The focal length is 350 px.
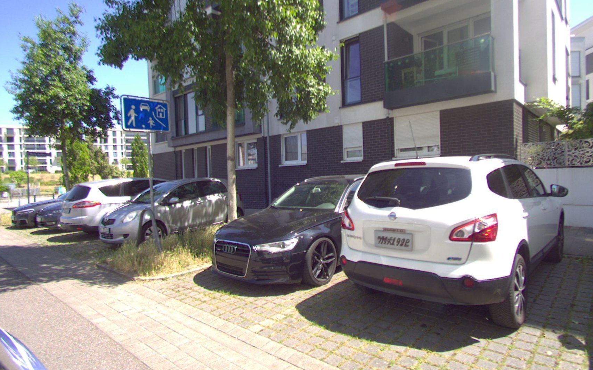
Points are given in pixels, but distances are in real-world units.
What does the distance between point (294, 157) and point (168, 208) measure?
21.4 feet

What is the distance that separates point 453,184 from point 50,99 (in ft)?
55.2

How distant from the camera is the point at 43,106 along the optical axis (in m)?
15.6

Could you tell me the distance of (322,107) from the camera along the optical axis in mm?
8093

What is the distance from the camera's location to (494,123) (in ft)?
28.8

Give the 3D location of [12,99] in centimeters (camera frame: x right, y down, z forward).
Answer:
(-1321, -387, 1614)

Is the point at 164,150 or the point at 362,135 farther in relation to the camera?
the point at 164,150

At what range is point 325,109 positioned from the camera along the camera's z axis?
826cm

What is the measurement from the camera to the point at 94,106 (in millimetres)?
15957

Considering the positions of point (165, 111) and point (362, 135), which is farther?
point (362, 135)

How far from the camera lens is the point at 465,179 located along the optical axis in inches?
119

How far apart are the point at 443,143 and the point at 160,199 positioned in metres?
8.04

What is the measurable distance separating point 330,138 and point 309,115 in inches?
149

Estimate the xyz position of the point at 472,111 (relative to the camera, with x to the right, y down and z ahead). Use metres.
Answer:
(4.66, -1.90, 9.12)

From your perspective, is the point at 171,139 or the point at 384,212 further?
the point at 171,139

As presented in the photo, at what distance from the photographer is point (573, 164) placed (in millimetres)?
8008

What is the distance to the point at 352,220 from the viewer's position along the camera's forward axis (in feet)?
12.1

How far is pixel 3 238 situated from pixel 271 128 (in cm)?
959

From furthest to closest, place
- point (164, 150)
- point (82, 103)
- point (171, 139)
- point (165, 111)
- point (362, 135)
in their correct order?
point (164, 150), point (171, 139), point (82, 103), point (362, 135), point (165, 111)

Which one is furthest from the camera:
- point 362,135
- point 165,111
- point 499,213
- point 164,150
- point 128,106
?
point 164,150

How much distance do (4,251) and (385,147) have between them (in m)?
10.5

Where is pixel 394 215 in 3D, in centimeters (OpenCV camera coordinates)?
(92, 28, 326)

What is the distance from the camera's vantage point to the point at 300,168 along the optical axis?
43.8 feet
